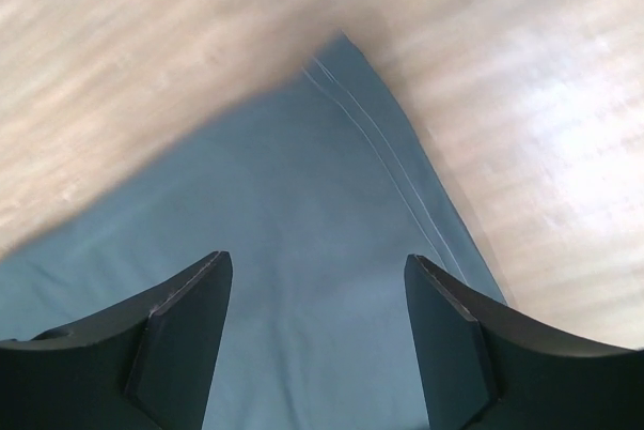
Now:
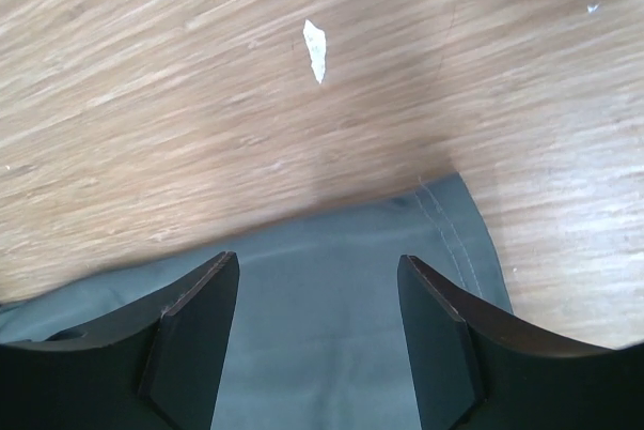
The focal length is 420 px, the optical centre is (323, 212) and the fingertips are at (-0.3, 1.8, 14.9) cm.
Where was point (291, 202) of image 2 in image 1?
[186, 120]
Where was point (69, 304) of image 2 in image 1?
out of view
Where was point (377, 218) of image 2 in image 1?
[278, 112]
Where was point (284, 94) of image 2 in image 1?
out of view
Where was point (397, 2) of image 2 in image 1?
out of view
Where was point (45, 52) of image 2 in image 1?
out of view
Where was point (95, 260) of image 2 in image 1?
[11, 239]
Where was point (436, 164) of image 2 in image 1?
[324, 35]
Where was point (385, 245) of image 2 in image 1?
[293, 140]
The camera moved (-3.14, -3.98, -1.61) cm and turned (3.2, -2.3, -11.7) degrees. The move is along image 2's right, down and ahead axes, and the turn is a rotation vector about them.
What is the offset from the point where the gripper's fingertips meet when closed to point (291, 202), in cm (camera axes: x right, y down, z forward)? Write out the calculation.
In image 1: (186, 120)
Lens distortion: small
Without the rotation = (186, 120) rotated by (-3.2, 2.3, 11.7) degrees = (224, 122)
Shift in y = 122 - 202 = -80 px
Pixels from centre = 122 - 212 = -90 px
Depth = (focal length * move down - pixels from centre * move ahead) / shift = (420 * (-3.98) - (-90) * (-1.61)) / (-80) = (-1671.6 - 144.9) / (-80) = -1816.5 / (-80) = 22.7 cm
Right of the camera = (x - centre x) * depth / focal length = (291 - 323) * 22.7 / 420 = -1.7 cm
Down from the camera = (y - centre y) * depth / focal length = (202 - 212) * 22.7 / 420 = -0.5 cm
From the fingertips = (right, down, depth) - fingertips = (-1.7, -0.5, 22.7) - (-0.3, 1.8, 14.9) = (-1.4, -2.3, 7.8) cm
Would the fingertips close on that exact spot? no
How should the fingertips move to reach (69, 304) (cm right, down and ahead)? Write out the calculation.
In image 1: out of view, so can't triangulate
Depth by eye ≈ 29.7 cm
Right of the camera ≈ -18.1 cm
Down from the camera ≈ 6.6 cm
From the fingertips = (right, down, depth) - fingertips = (-18.1, 6.6, 29.7) - (-0.3, 1.8, 14.9) = (-17.8, 4.8, 14.8) cm
Would the fingertips close on that exact spot? no
